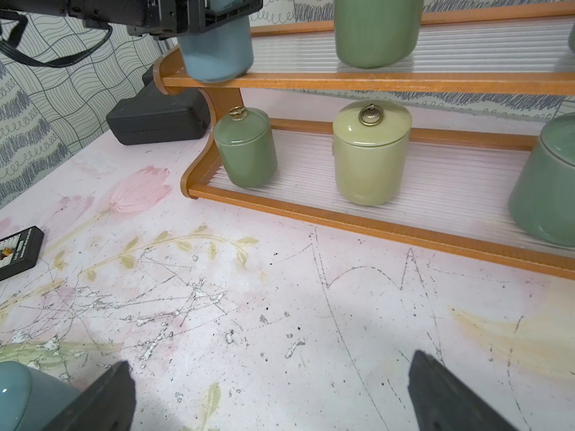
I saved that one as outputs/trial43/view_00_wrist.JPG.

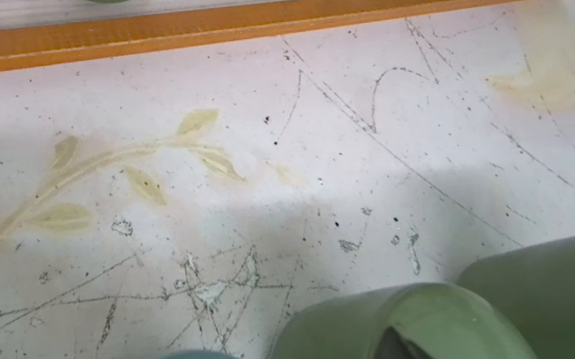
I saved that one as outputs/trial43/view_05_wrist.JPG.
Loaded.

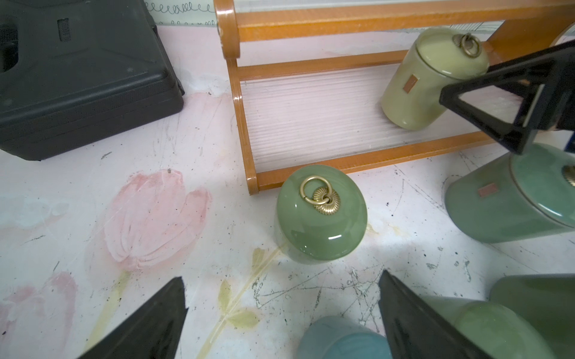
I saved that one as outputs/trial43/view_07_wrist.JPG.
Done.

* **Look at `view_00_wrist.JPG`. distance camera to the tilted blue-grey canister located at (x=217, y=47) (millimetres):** 279
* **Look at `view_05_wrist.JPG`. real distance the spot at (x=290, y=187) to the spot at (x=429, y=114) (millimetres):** 121
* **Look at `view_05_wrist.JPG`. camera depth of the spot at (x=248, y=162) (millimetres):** 269
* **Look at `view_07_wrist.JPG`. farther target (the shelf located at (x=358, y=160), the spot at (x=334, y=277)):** shelf located at (x=358, y=160)
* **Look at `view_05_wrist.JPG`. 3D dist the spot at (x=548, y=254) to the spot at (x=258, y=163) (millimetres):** 135
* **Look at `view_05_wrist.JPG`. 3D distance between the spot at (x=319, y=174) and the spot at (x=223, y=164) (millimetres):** 57
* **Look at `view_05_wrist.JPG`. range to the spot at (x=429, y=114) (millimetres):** 348
